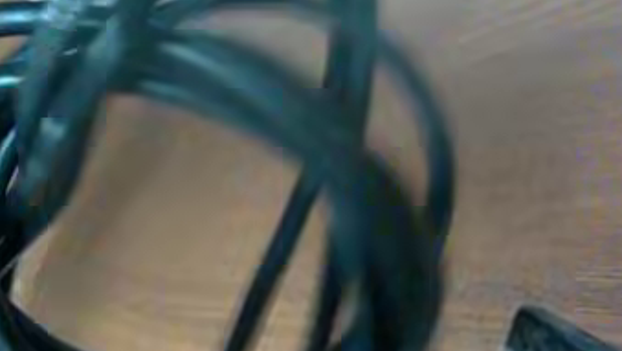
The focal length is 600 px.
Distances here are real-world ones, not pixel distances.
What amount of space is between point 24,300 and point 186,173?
17.54 inches

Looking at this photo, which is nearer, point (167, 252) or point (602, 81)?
point (602, 81)

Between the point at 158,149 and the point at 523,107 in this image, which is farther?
the point at 158,149

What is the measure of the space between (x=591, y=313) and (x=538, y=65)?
0.12m

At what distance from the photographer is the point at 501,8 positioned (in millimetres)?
333

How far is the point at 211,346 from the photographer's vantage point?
1.385 feet

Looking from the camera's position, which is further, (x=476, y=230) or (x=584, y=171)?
(x=476, y=230)

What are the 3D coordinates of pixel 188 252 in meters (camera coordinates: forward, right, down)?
(0.504, -0.106, 0.065)

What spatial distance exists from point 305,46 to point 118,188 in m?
0.35

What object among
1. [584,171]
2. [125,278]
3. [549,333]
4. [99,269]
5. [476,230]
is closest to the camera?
[549,333]

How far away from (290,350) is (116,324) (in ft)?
0.87

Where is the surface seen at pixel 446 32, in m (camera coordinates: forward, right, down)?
(0.360, 0.078, -0.085)

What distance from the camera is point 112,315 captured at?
0.57 meters

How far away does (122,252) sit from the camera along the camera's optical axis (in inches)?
24.42

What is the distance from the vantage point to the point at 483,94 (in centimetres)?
32.1

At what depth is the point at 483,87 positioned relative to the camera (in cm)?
32.3

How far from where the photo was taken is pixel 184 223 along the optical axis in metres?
0.53

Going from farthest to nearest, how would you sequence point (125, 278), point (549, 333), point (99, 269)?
point (99, 269), point (125, 278), point (549, 333)

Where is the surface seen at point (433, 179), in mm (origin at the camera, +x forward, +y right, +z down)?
(324, 62, 1)

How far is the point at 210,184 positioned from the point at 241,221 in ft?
0.25

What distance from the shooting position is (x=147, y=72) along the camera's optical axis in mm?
89

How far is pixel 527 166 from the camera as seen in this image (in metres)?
0.29

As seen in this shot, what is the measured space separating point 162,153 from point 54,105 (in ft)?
1.84
